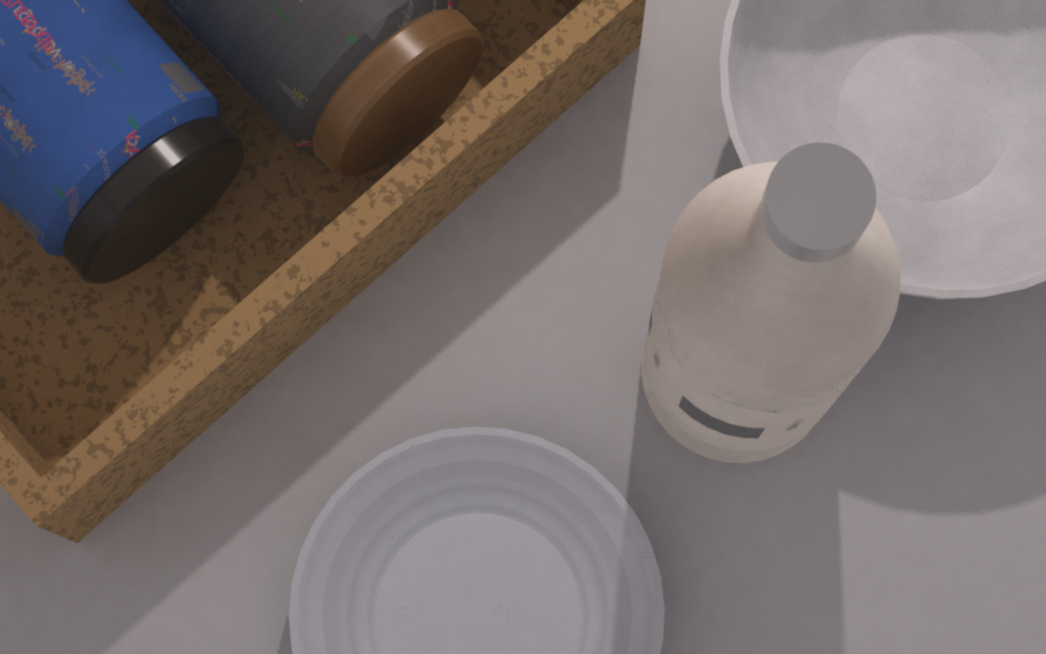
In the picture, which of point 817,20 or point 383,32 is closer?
point 383,32

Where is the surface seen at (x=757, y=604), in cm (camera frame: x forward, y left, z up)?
(92.8, -9.1, -10.8)

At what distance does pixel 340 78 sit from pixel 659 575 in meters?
0.223

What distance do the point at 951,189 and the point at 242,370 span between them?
29.0cm

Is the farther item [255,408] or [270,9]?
[255,408]

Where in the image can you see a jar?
[105,135]

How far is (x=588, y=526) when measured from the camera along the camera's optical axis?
92.1 centimetres

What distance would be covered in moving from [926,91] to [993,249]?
0.074 meters

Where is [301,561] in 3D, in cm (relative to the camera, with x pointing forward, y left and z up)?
(91.0, 8.5, -8.9)

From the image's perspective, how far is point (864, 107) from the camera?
3.140ft

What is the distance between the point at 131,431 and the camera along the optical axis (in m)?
0.867

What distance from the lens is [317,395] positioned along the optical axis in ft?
3.097

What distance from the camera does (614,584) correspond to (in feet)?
3.010

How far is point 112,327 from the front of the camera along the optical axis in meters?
0.947

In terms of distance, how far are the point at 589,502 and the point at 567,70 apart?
0.543ft

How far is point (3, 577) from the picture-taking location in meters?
0.933

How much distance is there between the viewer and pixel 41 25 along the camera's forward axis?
879 millimetres
